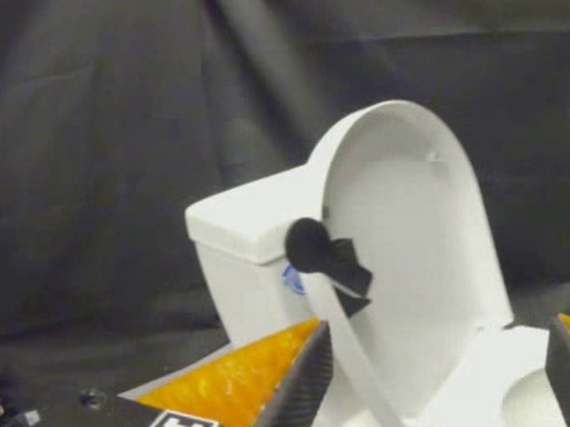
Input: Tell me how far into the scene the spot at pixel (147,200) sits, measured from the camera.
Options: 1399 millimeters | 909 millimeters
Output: 1399 millimeters
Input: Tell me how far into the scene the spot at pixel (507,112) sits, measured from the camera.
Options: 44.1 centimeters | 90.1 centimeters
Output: 90.1 centimeters
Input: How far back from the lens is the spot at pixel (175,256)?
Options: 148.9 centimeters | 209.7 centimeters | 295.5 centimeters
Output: 148.9 centimeters
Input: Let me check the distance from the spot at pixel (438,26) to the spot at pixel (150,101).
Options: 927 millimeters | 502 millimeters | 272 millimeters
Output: 927 millimeters
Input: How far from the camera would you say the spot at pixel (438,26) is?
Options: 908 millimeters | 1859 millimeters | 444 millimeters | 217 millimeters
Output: 908 millimeters
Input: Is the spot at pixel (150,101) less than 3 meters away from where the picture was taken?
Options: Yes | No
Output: Yes
